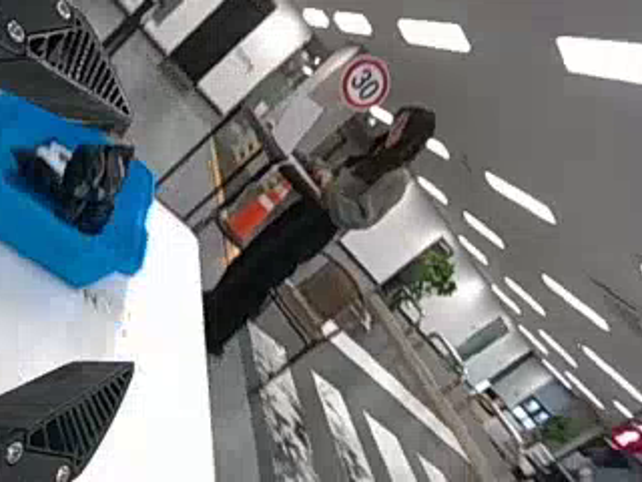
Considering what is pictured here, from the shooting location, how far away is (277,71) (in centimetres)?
640.7

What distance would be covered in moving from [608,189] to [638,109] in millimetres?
921

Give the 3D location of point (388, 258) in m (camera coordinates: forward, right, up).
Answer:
(6.847, 1.022, -0.265)

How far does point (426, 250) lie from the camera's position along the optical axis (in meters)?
6.93

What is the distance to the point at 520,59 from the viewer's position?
3.31 m

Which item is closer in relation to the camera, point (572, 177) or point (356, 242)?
point (572, 177)

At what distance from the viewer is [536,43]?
3058 mm

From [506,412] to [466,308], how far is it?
5.276 feet

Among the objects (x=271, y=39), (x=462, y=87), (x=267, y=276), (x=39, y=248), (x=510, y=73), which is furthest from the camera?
(x=271, y=39)

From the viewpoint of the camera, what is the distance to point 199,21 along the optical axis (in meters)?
6.01

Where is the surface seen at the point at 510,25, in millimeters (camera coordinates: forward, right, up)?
(3133, 1322, 1516)

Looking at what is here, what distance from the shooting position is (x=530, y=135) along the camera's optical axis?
12.900 feet

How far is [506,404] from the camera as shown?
666.6 cm

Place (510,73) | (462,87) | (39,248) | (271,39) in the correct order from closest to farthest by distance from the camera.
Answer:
(39,248), (510,73), (462,87), (271,39)

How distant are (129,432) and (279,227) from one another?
5.961ft

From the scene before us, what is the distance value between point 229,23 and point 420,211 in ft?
12.88

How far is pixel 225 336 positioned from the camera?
223.2 centimetres

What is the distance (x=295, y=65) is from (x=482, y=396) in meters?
5.71

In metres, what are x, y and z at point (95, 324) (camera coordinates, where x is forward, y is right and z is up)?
(0.467, -0.252, -0.093)

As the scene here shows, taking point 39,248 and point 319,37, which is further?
point 319,37

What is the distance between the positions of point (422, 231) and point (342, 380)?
374.8 cm

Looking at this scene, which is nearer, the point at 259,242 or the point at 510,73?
the point at 259,242

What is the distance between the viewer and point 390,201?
204.6cm
